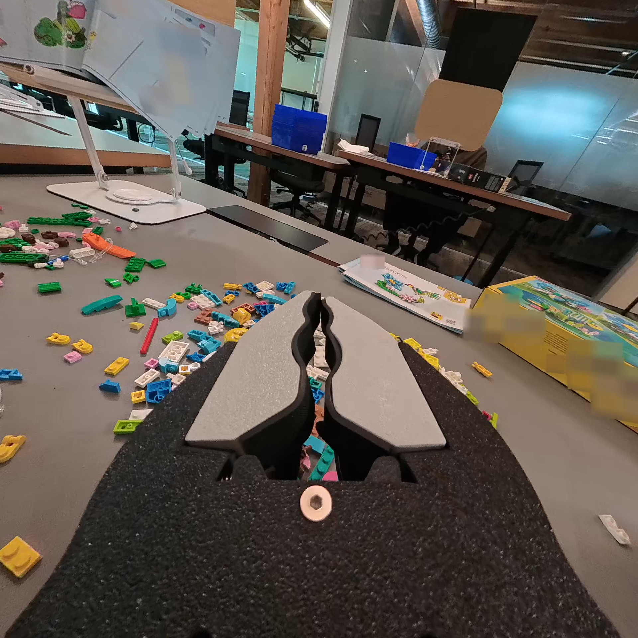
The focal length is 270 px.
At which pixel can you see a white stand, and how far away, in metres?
[124,203], 0.486 metres

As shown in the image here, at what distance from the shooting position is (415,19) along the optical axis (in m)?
2.864

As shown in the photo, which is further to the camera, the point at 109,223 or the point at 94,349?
the point at 109,223

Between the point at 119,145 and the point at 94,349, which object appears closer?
the point at 94,349

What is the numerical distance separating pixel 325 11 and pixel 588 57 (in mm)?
2883

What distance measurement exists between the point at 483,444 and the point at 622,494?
0.941 feet

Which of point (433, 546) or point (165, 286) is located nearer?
point (433, 546)

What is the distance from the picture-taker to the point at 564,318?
342 millimetres

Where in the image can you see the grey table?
(224,255)

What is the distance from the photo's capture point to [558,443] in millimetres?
250

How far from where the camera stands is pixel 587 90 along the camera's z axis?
2.509 m

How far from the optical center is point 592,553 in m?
0.178

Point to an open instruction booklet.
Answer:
(145,69)

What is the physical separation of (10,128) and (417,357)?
950mm

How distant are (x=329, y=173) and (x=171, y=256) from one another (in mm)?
3863

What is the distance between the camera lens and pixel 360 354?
9.0 centimetres

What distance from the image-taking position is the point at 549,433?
25.8 cm

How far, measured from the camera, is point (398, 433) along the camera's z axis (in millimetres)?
66

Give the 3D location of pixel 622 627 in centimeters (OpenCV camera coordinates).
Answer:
(17.0, 17.2, 14.9)

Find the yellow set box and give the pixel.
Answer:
[559, 331]

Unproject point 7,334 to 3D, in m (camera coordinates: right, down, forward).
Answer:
(-0.252, 0.013, 0.217)
